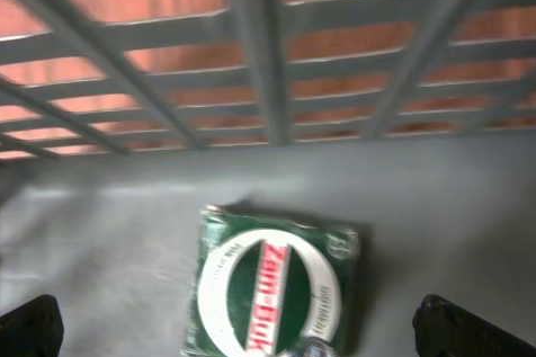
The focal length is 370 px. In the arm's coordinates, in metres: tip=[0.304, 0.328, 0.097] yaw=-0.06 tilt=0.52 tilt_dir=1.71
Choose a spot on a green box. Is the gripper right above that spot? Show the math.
Green box: pixel (271, 295)
Where the gripper would land: (246, 279)
Offset right in the picture ≈ 0.010 m
Offset up in the picture ≈ -0.006 m
Picture right, in the arm's axes = (cos(yaw), sin(yaw)) = (cos(-0.06), sin(-0.06)) = (0.998, -0.060)
Picture up, in the arm's axes = (-sin(yaw), cos(yaw)) = (0.060, 0.998)
Move = offset right × picture right + offset up × picture up = 0.010 × (0.998, -0.060) + (-0.006) × (0.060, 0.998) = (0.010, -0.007) m
New position = tip + move = (0.304, 0.328) + (0.010, -0.007) = (0.314, 0.321) m
Distance to move = √(0.010² + (-0.007)²) = 0.012 m
Lined up (within 0.02 m)? 0.012 < 0.02, so yes
